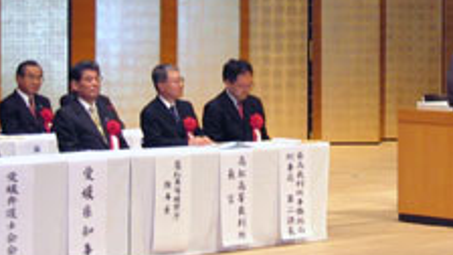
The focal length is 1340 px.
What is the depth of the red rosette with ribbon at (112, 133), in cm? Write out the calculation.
Edge pixels: (113, 120), (115, 150)
Physical size ≈ 14.8 cm
Size in pixels = √((115 - 113)² + (150 - 120)²) = 30 px
Distance = focal length · physical size / size in pixels = 1340 · 14.8 / 30 = 661.1 cm
